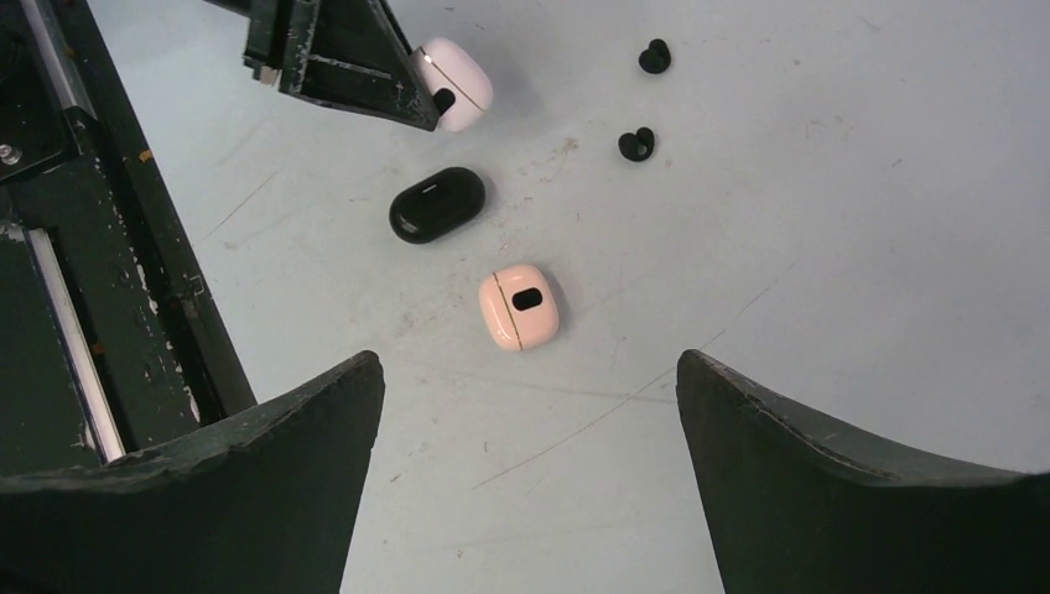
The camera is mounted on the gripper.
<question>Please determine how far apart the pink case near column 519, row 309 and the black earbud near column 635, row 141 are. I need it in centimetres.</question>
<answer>Close to 14.9 centimetres.</answer>
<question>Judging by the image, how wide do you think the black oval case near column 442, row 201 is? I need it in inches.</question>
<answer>roughly 1.5 inches</answer>
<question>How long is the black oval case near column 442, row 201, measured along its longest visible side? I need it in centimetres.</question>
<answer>It comes to about 6.5 centimetres.</answer>
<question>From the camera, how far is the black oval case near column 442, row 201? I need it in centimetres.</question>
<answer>The depth is 34.7 centimetres.</answer>
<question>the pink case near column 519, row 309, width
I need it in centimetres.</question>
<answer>It's about 4.3 centimetres across.</answer>
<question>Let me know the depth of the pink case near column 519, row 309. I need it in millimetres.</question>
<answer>About 327 millimetres.</answer>
